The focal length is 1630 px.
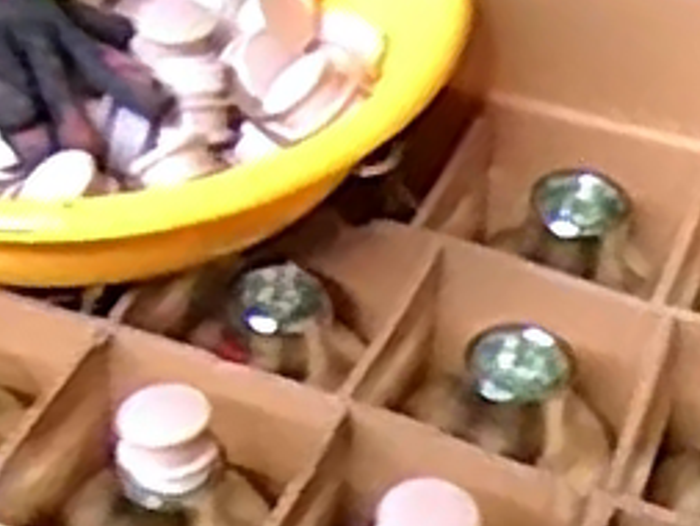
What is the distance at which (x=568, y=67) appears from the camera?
1068 millimetres

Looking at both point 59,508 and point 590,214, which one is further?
point 590,214

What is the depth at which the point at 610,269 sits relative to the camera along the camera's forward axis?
81.4 cm

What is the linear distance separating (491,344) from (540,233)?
10.7 centimetres

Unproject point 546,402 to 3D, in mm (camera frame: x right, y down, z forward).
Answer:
(86, 62, 734)

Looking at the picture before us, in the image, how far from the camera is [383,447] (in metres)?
0.718

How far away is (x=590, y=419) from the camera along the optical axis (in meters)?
0.771

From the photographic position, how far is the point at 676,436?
2.531 ft

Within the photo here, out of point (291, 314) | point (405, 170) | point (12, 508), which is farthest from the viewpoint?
point (405, 170)

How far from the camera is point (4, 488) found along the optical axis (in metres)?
0.692

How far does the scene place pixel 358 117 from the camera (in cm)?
70.5

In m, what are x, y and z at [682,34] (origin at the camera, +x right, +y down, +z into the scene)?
(0.217, -0.150, 1.087)

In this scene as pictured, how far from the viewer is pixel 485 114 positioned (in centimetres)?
87.7

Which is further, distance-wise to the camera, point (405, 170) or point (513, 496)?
point (405, 170)

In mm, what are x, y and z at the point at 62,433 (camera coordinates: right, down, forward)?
(-127, 76, 720)

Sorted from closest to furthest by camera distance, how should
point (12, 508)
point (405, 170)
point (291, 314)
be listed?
1. point (12, 508)
2. point (291, 314)
3. point (405, 170)

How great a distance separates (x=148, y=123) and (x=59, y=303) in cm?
10.8

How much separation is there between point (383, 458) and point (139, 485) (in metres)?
0.112

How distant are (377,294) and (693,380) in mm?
153

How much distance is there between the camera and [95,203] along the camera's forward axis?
663mm

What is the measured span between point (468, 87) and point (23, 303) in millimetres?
264

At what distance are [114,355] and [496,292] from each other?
0.605ft
